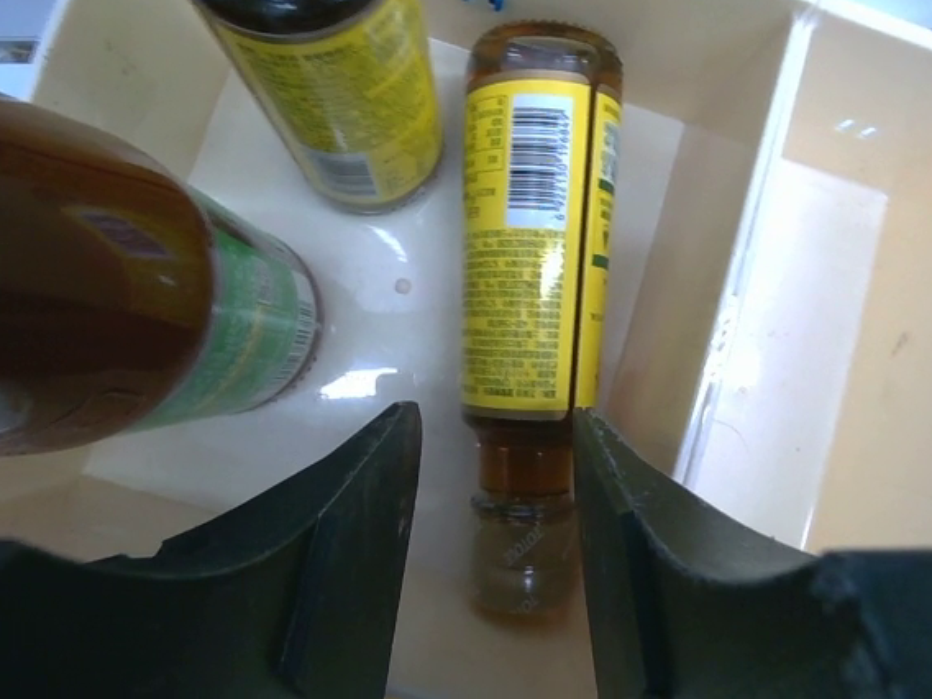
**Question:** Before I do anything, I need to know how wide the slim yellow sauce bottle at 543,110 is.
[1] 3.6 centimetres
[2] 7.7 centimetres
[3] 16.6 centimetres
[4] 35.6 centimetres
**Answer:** [1]

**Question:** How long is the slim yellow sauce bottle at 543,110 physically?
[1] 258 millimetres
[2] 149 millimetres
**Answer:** [2]

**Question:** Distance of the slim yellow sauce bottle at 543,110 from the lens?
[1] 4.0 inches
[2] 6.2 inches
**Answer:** [2]

